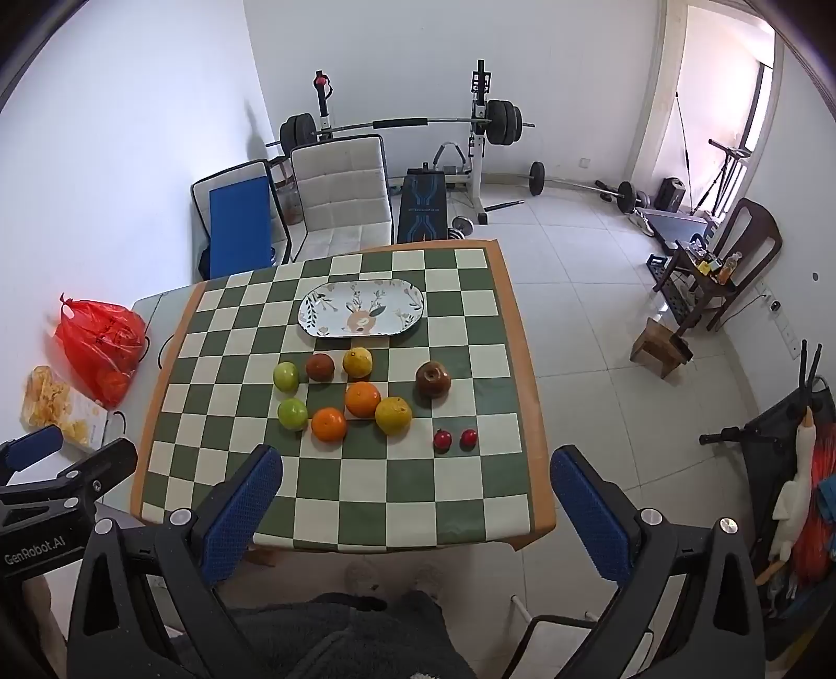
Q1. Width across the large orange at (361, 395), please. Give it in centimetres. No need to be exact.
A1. 6

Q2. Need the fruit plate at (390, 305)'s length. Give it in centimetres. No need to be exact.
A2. 28

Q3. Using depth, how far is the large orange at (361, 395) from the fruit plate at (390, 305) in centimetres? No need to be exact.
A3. 24

